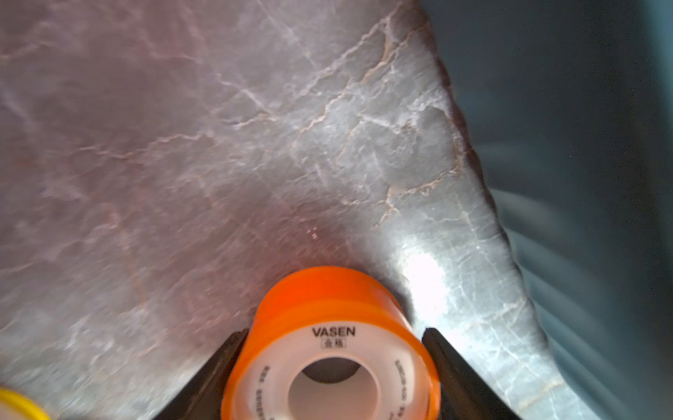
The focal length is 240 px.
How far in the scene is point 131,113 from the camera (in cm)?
8.6

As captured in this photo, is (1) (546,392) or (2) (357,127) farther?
(1) (546,392)

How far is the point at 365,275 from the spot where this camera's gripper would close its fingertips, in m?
0.028

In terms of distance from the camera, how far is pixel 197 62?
84 mm

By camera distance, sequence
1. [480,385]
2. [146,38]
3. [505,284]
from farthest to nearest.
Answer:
1. [505,284]
2. [146,38]
3. [480,385]

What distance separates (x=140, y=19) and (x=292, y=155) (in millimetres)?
67

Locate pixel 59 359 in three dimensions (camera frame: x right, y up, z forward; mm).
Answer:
(-117, -61, 100)

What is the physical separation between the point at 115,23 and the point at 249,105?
5.1cm

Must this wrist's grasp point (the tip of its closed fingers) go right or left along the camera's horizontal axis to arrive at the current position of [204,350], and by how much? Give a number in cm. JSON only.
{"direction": "left", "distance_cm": 5.6}

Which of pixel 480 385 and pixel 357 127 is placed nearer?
pixel 480 385

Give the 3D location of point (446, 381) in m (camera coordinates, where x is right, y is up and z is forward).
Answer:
(0.032, -0.046, 0.067)

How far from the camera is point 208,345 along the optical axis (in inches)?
4.03

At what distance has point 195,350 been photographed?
0.336 ft

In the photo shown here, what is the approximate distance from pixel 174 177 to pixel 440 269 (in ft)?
0.370

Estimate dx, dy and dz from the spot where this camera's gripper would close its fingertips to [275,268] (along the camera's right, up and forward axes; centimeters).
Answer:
(-2.4, 2.7, 0.3)

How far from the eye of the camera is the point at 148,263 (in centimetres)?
9.5

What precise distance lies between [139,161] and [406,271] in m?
0.113

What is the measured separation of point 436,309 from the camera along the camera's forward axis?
10.4 centimetres

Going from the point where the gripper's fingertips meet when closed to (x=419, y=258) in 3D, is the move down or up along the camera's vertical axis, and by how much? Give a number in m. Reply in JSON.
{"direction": "up", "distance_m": 0.031}

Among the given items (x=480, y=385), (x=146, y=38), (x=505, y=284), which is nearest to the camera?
(x=480, y=385)

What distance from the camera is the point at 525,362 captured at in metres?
0.110

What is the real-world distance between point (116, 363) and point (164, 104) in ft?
0.344

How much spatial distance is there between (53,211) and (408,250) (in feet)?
0.460

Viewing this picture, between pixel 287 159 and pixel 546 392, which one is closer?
pixel 287 159

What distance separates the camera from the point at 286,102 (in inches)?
3.45

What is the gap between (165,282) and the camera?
97 millimetres

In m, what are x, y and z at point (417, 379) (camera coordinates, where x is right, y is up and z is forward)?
(0.026, -0.050, 0.073)
